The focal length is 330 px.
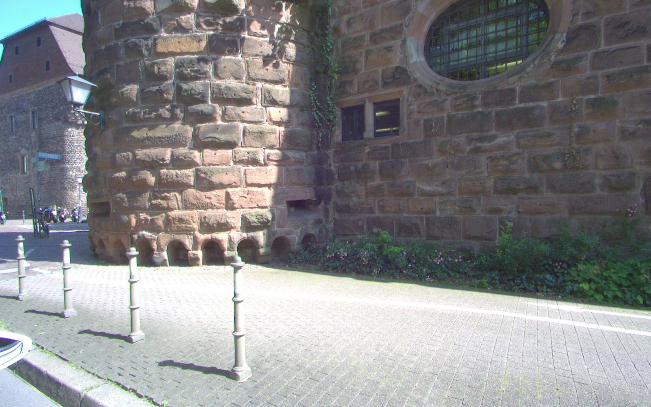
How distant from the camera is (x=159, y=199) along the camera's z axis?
6.78m

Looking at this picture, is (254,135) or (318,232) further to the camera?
(318,232)

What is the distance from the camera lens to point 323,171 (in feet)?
25.7

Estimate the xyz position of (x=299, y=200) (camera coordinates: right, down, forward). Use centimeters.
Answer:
(-62, -20, 797)

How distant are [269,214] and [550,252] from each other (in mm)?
4993

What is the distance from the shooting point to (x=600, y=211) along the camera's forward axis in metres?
5.51

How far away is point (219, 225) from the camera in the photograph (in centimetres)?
680

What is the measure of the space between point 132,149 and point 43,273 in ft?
9.37

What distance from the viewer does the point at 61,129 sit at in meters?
35.4

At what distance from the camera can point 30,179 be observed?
125 ft

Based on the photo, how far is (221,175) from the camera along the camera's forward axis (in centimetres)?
673

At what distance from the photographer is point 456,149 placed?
6.67 m

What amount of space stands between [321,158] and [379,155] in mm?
1328

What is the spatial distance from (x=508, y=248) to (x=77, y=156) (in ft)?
137

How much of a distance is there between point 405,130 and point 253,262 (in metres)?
4.32

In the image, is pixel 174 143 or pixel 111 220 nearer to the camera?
pixel 174 143

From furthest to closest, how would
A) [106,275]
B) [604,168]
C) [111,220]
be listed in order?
[111,220], [106,275], [604,168]

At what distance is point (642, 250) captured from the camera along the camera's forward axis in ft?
16.8

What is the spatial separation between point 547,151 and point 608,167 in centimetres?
89

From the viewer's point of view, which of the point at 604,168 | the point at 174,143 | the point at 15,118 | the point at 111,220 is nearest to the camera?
the point at 604,168

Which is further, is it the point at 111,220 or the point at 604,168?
the point at 111,220

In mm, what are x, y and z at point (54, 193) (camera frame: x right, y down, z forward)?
(-29399, -1658, 36081)

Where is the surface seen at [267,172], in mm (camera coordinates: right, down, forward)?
(-1237, -762, 7000)
